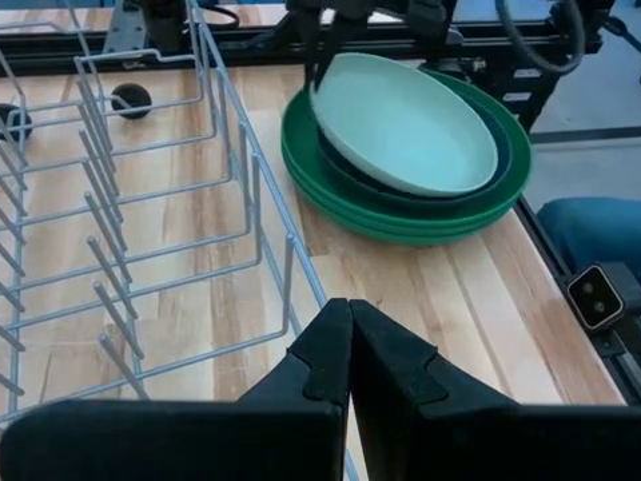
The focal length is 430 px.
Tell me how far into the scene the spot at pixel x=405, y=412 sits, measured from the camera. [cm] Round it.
approx. 6 cm
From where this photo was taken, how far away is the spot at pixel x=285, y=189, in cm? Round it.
approx. 46 cm
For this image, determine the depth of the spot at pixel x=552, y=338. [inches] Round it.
approx. 15 in
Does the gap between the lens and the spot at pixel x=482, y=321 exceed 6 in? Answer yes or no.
yes
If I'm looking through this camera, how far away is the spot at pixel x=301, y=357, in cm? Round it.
approx. 7 cm
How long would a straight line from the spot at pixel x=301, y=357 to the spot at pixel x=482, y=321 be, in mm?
approx. 341 mm
